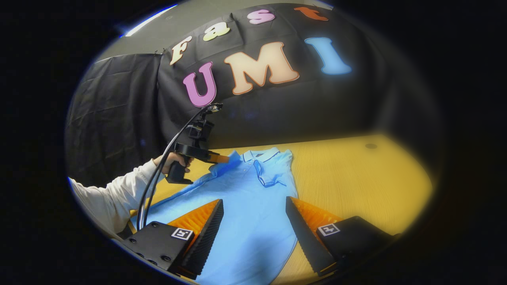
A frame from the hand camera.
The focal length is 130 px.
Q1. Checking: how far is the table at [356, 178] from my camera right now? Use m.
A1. 0.232m

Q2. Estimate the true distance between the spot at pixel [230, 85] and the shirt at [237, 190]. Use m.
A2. 0.617m

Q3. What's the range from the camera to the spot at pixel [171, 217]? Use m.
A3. 0.230m

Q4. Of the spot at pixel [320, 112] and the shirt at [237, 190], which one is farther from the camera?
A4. The spot at pixel [320, 112]

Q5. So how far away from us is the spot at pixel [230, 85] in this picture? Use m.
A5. 0.631m

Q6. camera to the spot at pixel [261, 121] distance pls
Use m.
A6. 0.672m

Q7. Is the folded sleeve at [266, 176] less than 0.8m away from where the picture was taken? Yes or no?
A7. Yes

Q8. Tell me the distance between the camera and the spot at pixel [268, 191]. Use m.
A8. 0.298m

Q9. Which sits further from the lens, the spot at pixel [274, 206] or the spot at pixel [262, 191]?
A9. The spot at pixel [262, 191]

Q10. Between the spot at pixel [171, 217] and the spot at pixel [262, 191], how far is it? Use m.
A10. 0.271m

